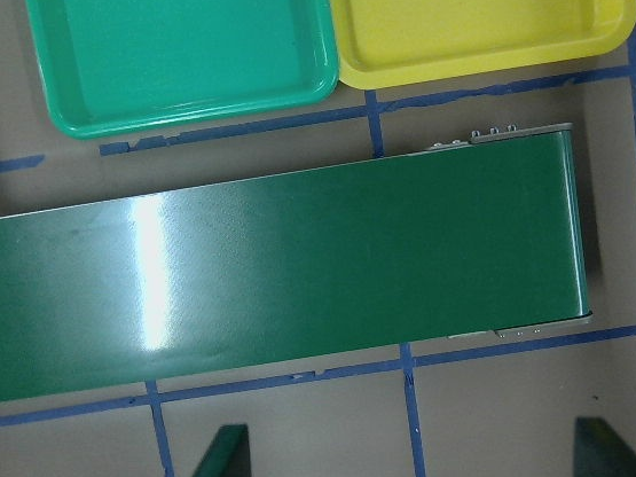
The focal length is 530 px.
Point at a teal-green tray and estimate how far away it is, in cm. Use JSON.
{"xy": [143, 46], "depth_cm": 46.7}
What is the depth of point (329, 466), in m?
0.520
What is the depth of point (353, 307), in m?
0.426
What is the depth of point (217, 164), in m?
0.484
